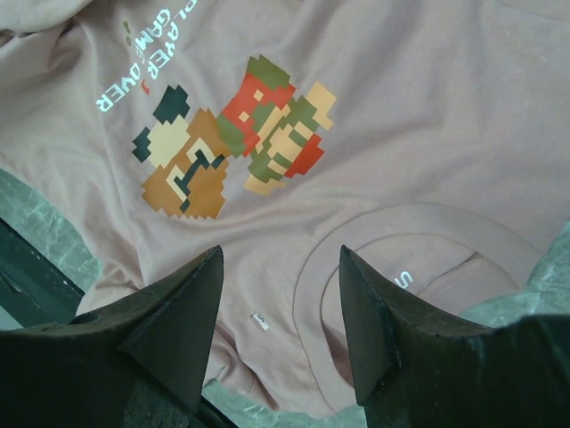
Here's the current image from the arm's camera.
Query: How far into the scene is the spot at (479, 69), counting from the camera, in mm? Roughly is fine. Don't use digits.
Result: two hundred fifteen millimetres
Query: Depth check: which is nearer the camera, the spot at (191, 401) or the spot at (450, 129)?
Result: the spot at (191, 401)
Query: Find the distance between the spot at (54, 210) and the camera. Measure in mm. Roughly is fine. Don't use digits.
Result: four hundred three millimetres
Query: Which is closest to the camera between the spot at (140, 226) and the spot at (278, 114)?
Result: the spot at (278, 114)
